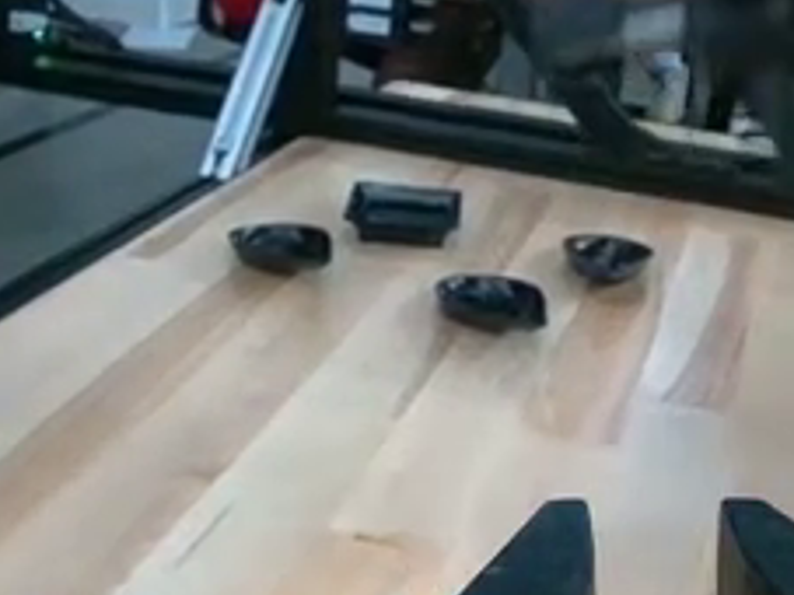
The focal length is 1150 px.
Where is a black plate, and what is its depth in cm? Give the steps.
Location: (487, 302)
Edges: (438, 302), (543, 302)
Apparent size = 543 - 438 = 105 px
Real size: about 5.0 cm
Depth = focal length * real size / apparent size = 1150 * 5.0 / 105 = 54.8 cm
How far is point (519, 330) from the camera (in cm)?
54.5
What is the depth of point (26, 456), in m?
0.402
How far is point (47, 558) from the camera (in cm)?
35.5
